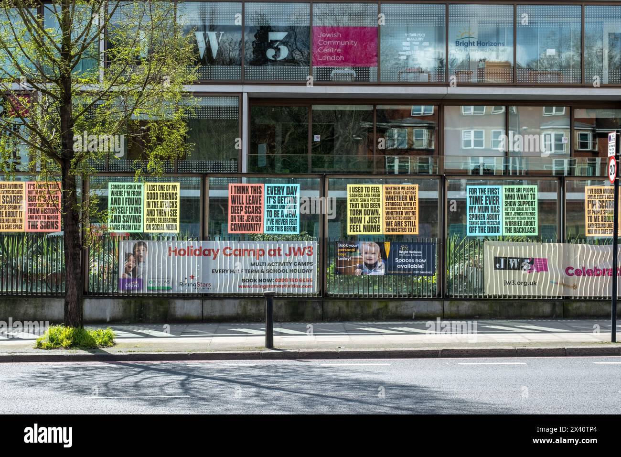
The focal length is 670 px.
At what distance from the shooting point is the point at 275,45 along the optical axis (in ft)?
58.4

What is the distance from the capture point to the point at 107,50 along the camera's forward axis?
12.4 meters

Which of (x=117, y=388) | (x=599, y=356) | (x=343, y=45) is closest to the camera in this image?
(x=117, y=388)

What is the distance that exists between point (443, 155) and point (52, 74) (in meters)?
10.7

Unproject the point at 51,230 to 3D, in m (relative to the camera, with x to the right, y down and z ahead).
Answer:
(-5.82, 0.05, 15.05)

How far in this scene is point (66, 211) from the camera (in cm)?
1198

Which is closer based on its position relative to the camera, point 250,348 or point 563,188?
point 250,348

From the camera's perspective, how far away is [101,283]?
14812 mm

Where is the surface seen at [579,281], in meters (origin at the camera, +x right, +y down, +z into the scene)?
(6.04, 1.20, 15.05)

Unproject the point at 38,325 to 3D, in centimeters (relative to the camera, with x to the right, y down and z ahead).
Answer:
(-590, 210, 1455)

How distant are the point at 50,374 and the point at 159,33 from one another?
20.6ft

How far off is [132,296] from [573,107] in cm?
1345

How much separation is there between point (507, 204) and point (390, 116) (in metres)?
5.30

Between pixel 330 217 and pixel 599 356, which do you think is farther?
pixel 330 217

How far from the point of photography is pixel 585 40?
59.6 ft

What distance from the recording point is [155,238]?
14906 mm

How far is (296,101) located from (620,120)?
9.49 m

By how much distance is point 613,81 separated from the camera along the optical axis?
18328mm

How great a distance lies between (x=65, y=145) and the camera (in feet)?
38.7

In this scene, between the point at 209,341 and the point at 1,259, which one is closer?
the point at 209,341

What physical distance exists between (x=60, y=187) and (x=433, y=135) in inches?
409

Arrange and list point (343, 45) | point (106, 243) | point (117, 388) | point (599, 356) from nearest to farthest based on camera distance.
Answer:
point (117, 388) < point (599, 356) < point (106, 243) < point (343, 45)

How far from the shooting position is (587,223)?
15.2 meters
